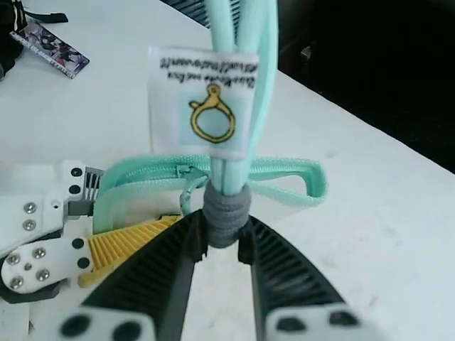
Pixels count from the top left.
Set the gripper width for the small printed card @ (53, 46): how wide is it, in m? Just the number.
0.038
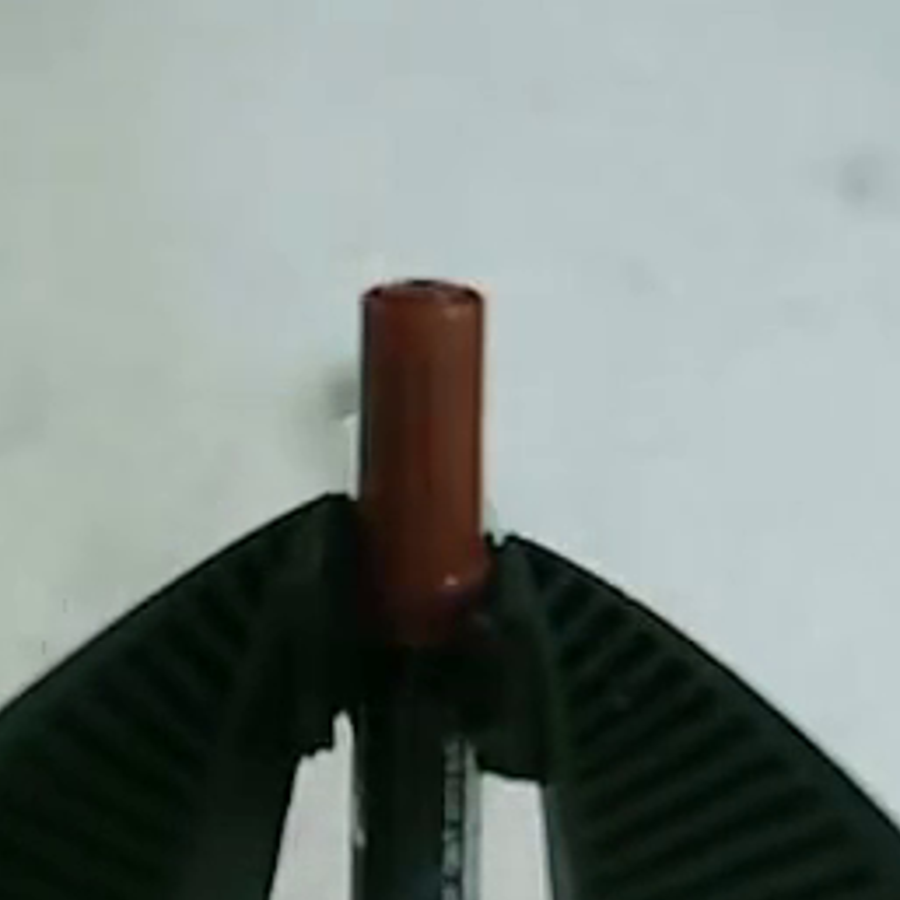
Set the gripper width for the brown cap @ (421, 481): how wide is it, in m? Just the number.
0.010
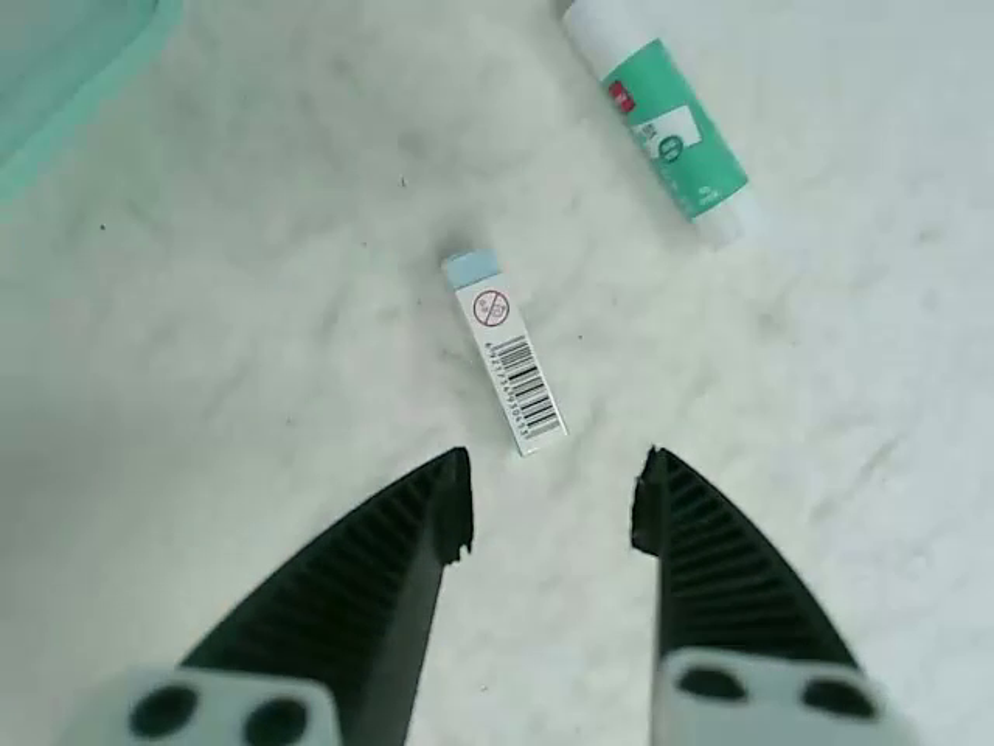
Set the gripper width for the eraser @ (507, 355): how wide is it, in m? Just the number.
0.015
